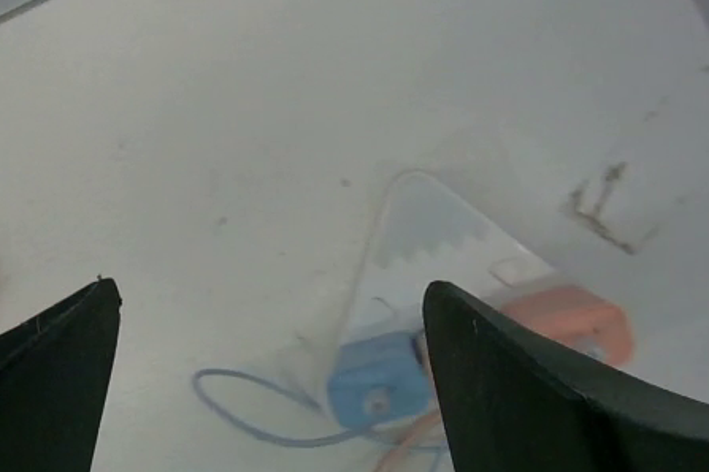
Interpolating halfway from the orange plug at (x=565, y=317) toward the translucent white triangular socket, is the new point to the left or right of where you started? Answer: left
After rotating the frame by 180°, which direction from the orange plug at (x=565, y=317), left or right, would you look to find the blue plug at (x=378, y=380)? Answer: right
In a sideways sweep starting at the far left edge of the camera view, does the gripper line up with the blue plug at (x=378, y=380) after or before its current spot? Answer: after
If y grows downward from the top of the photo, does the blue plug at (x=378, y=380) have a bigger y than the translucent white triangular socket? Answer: yes
